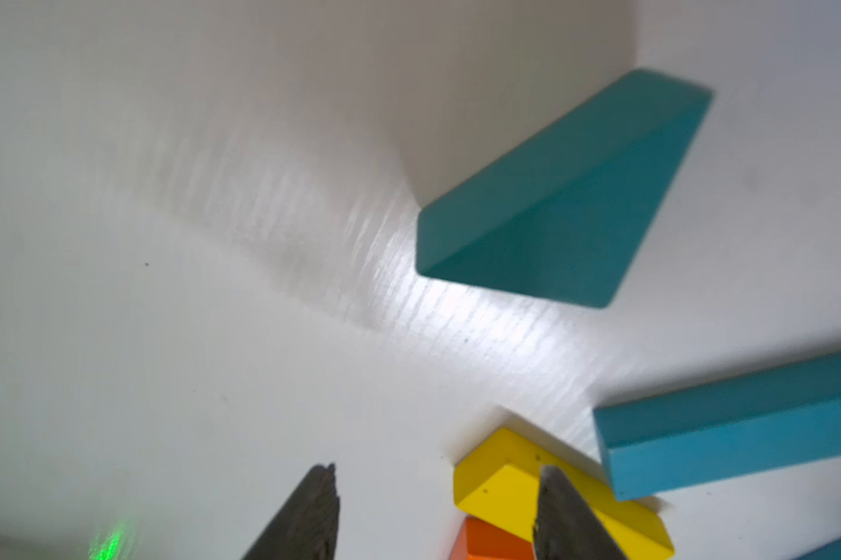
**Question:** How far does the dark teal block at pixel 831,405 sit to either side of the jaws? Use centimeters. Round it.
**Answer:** right by 12 cm

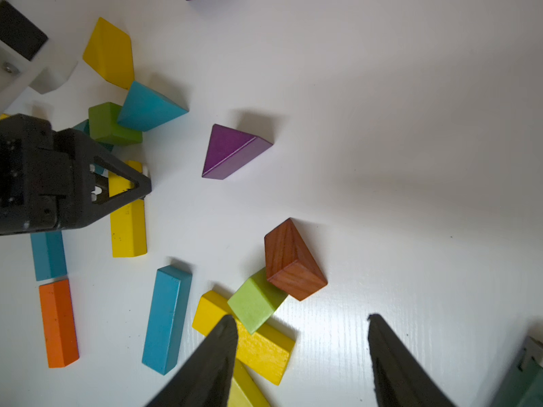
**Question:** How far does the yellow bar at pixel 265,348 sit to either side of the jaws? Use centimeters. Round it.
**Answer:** left by 3 cm

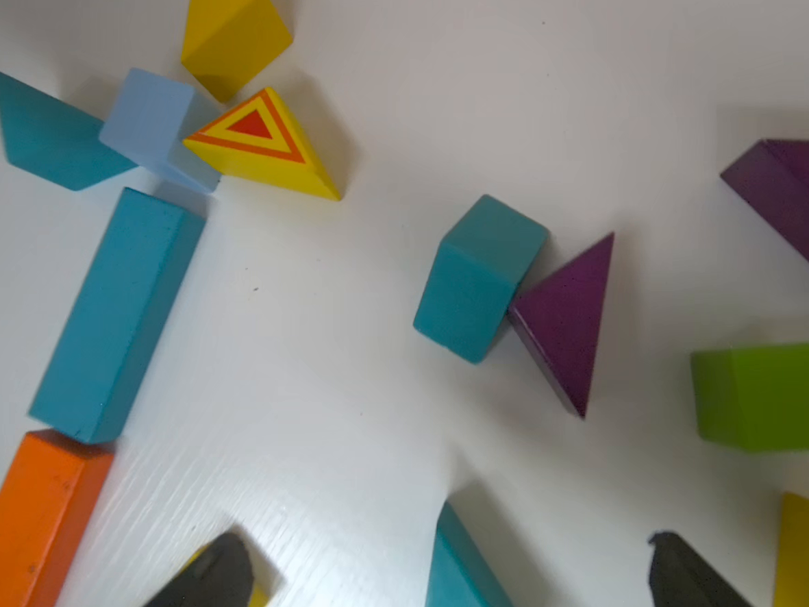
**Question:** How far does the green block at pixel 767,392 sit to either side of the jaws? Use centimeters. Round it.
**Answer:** right by 10 cm

